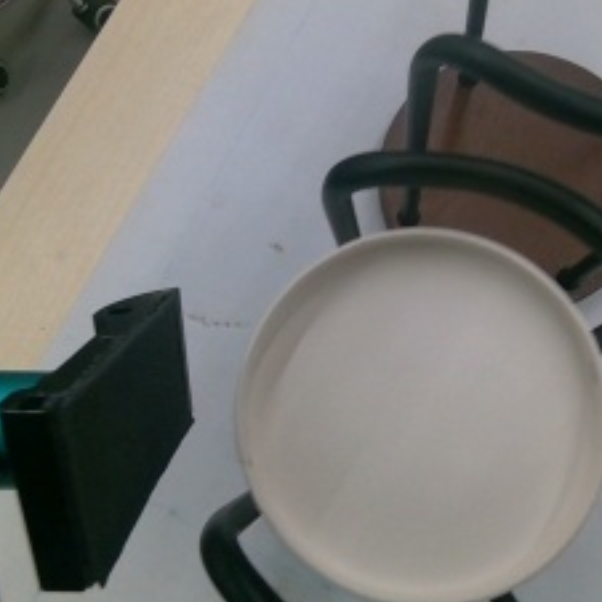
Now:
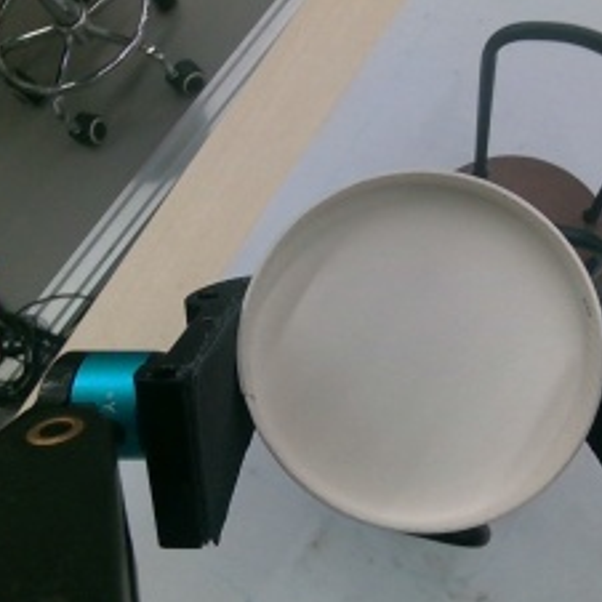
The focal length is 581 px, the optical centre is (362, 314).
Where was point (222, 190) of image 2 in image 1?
[113, 120]
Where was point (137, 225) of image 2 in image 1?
hidden
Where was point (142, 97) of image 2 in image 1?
[48, 35]
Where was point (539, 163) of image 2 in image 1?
[549, 61]
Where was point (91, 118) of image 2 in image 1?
out of view
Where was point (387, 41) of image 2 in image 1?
out of view
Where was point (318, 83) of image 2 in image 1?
out of view
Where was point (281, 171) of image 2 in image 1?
[193, 91]
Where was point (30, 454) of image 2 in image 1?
on the gripper
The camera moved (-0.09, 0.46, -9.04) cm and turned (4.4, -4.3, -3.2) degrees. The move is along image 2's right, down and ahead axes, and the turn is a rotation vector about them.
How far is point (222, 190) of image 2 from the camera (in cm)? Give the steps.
Same point in image 1: (113, 120)
Lens distortion: small
Corrected for the turn = (113, 120) rotated by (-4.4, 4.3, 3.2) degrees = (177, 161)
Disparity in x = 177 - 222 = -45 px
Pixels from centre = 177 - 362 = -185 px
Depth = (focal length * move right - pixels from centre * move ahead) / disparity = (581 * (-0.09) - (-185) * (-9.04)) / (-45) = (-52.29 - 1672.4) / (-45) = -1724.69 / (-45) = 38.3 cm
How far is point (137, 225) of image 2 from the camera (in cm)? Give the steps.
Same point in image 1: hidden, so can't triangulate
Depth by eye: about 108.9 cm
